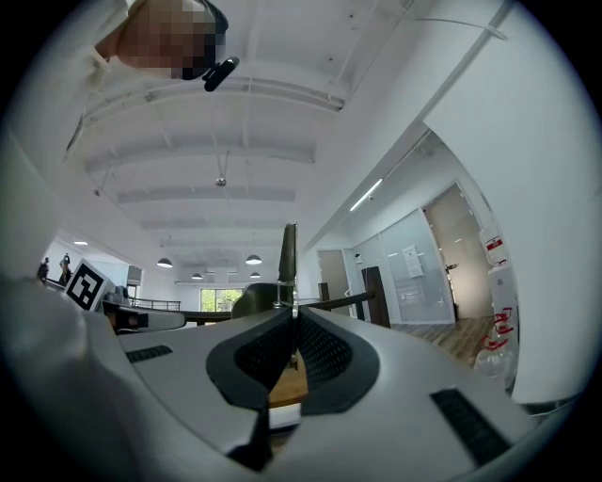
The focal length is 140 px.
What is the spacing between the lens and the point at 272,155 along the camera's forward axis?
7.992ft

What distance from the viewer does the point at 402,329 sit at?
2.473 m

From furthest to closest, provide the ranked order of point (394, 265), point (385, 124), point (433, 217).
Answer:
point (394, 265)
point (433, 217)
point (385, 124)

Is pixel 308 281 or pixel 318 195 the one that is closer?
pixel 318 195

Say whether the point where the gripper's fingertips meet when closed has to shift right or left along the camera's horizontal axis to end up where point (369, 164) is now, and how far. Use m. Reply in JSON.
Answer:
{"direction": "right", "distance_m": 0.716}

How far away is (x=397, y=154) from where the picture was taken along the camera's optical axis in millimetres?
1094

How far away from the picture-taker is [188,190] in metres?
2.959

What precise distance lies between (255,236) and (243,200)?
6.579 feet

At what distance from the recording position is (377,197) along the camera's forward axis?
3.468m

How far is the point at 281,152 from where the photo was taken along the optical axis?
8.229 feet

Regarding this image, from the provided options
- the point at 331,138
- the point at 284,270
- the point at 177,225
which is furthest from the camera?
the point at 177,225

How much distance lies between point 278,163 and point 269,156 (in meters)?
0.437

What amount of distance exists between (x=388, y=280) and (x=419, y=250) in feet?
3.627

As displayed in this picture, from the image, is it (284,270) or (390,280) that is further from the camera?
(390,280)

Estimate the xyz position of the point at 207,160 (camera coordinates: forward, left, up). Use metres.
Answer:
(2.384, 1.950, 1.619)

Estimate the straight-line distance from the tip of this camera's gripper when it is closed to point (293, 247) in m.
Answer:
0.055

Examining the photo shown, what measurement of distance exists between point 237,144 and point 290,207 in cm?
227.4

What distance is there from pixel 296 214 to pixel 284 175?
42.65 inches

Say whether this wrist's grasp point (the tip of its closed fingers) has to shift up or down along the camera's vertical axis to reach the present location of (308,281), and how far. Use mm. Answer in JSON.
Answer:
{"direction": "down", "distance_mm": 1074}

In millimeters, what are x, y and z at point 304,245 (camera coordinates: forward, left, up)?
(3309, -48, -142)

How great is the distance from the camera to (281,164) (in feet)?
9.406

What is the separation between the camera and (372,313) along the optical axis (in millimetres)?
1387

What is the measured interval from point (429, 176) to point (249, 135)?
11.651 ft

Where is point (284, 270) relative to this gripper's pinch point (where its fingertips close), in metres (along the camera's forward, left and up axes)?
(0.023, 0.009, 0.024)

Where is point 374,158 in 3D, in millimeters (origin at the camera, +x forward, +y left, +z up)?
(1236, -736, 817)

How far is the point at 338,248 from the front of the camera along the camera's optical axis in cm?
437.2

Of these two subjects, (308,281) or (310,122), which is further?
(308,281)
